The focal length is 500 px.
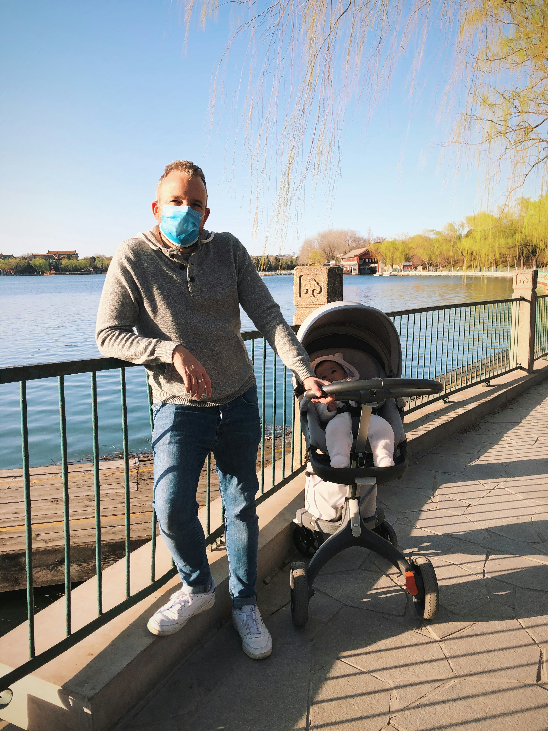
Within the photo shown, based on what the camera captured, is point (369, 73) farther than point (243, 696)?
Yes

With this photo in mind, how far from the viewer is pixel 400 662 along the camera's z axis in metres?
2.12

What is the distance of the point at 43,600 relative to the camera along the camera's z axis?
4.33 metres

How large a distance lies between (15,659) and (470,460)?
3873 mm

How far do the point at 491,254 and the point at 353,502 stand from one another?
13.2 feet

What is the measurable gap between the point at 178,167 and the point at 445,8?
2.14m

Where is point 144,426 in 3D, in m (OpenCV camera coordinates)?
(-3.47, 1.64, 13.33)

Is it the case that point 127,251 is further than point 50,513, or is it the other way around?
point 50,513

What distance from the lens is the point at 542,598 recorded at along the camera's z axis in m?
2.54

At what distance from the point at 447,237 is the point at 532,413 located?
10.1 feet

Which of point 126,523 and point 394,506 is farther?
point 394,506

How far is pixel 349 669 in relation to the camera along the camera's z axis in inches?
81.8

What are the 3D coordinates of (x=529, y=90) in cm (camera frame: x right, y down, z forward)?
(212, -228, 413)

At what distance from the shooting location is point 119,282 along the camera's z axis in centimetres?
184

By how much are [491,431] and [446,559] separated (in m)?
2.83

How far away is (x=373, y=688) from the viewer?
77.9 inches

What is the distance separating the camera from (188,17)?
2.75 metres

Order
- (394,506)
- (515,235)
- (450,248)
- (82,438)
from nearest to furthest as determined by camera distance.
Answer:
(394,506) < (515,235) < (450,248) < (82,438)

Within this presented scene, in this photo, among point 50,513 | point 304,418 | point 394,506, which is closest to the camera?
point 304,418

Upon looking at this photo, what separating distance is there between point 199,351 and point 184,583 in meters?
1.00

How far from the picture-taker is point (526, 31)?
3.59 meters

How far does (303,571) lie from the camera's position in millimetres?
2355

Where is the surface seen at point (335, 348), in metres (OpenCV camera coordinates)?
(0.39, -0.11, 3.14)
